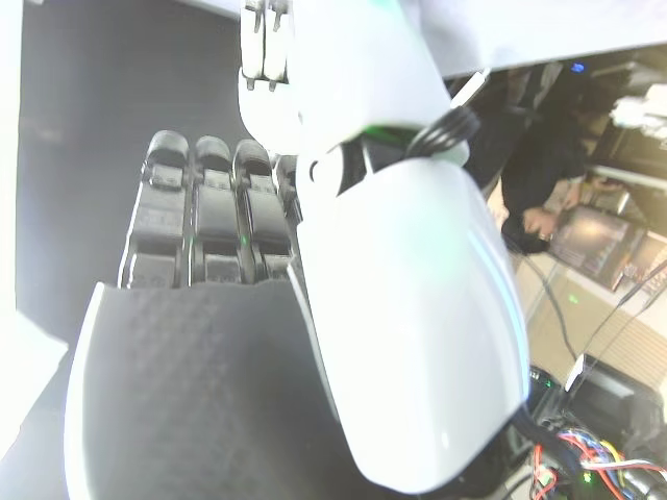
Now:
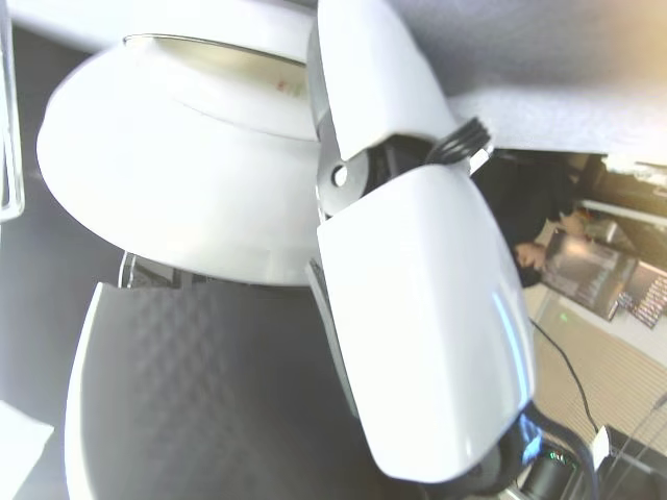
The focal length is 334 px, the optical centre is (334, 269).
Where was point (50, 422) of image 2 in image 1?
[63, 338]
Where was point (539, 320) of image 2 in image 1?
[543, 291]
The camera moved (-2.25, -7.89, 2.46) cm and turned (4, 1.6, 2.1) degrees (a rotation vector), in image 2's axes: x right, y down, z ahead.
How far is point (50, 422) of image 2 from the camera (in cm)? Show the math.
In image 1: (63, 338)
Lens distortion: too large to triangulate
Depth by eye ≈ 55.4 cm
